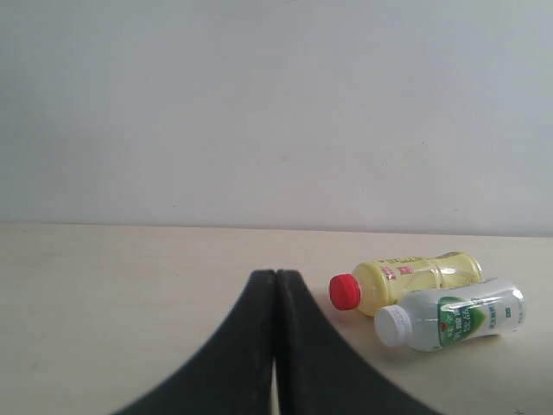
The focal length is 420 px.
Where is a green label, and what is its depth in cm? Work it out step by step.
Pixel: (461, 317)
Opposite edges: (461, 298), (462, 339)
Span in pixels = √((462 - 461)² + (339 - 298)²) = 41 px
Real span ≈ 4.2 cm
Distance from the camera = focal length × real span / span in pixels = 420 × 4.2 / 41 = 43.0 cm
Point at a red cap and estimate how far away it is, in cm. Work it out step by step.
Pixel: (344, 290)
Opposite edges: (341, 274), (347, 310)
Span in pixels = √((347 - 341)² + (310 - 274)²) = 36 px
Real span ≈ 4.1 cm
Distance from the camera = focal length × real span / span in pixels = 420 × 4.1 / 36 = 47.8 cm
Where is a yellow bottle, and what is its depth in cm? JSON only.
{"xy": [375, 285], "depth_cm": 48.9}
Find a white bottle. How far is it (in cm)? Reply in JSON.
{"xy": [430, 320], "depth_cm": 43.6}
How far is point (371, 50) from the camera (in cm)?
65.3
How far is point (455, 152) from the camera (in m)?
0.74
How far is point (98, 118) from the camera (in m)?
0.63
